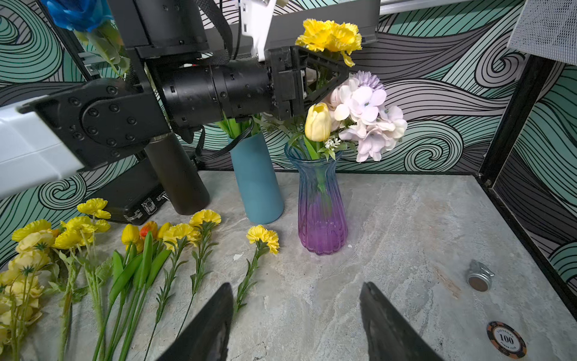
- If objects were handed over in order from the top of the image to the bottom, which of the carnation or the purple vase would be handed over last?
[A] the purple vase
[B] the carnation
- [A] the purple vase
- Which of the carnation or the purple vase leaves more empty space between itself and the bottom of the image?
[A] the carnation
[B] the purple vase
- [A] the carnation
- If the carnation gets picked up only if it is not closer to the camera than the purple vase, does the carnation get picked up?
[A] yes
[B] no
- [B] no
